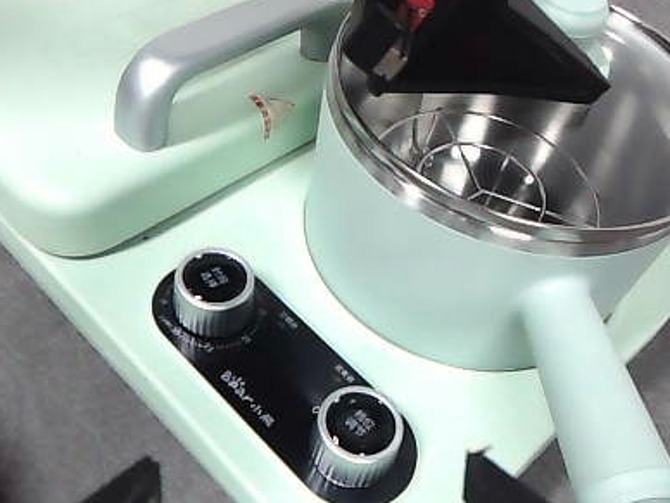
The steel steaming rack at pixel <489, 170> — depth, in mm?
It's about 377 mm away.
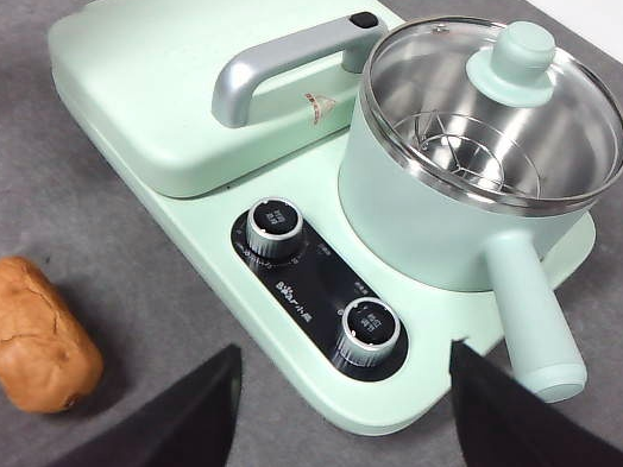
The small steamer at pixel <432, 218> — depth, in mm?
It's about 287 mm away.
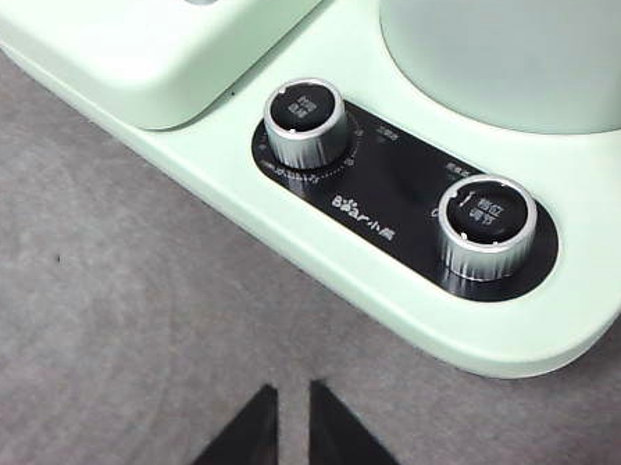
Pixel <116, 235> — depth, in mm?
It's about 333 mm away.
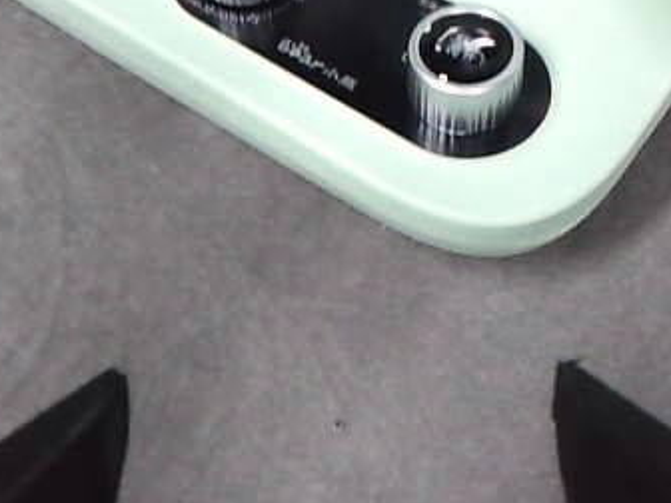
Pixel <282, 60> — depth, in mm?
It's about 278 mm away.
